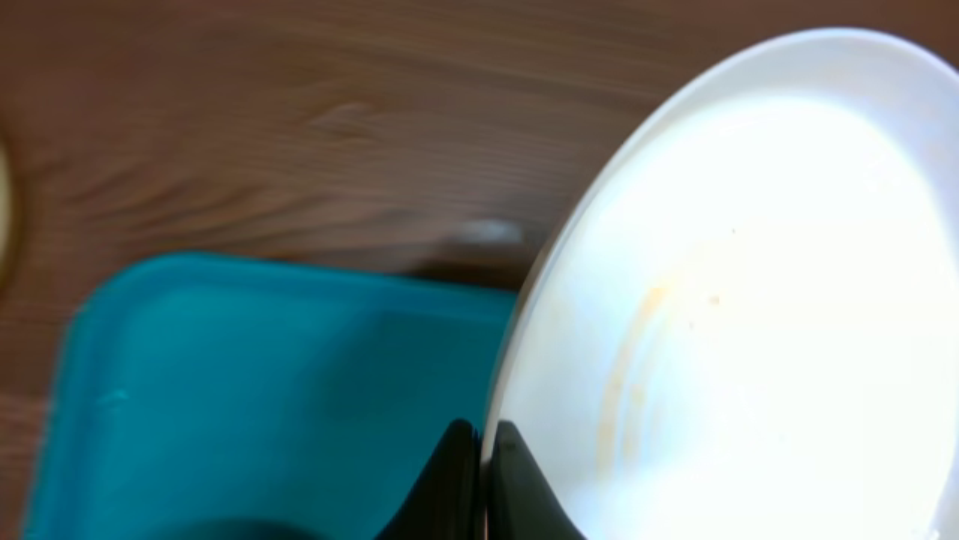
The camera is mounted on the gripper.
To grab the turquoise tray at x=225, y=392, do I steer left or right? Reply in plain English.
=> In this image, the turquoise tray at x=225, y=392 sits on the gripper's left.
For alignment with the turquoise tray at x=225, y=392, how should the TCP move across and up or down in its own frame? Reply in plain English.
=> To line the gripper up with the turquoise tray at x=225, y=392 in its own frame, it should move 13.1 centimeters to the left and 9.3 centimeters down.
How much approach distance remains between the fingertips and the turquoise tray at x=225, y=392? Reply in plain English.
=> Counting only the direction the gripper points, the turquoise tray at x=225, y=392 is ahead of the jaw tips by 12.5 centimeters.
